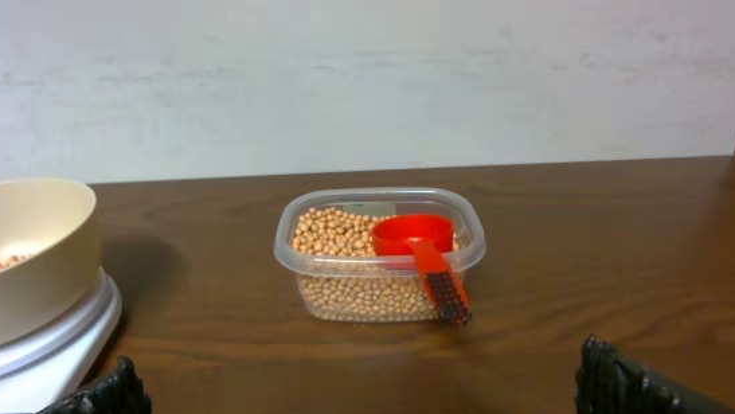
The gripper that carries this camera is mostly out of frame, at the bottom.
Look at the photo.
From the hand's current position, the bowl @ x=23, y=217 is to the left.
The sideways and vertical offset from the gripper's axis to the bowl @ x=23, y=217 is 28.3 cm left and 6.6 cm down.
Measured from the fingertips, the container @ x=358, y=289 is 22.8 cm away.
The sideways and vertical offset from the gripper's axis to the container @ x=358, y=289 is 0.5 cm right and 9.6 cm down.
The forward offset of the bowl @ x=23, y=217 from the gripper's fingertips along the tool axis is 27.4 cm.
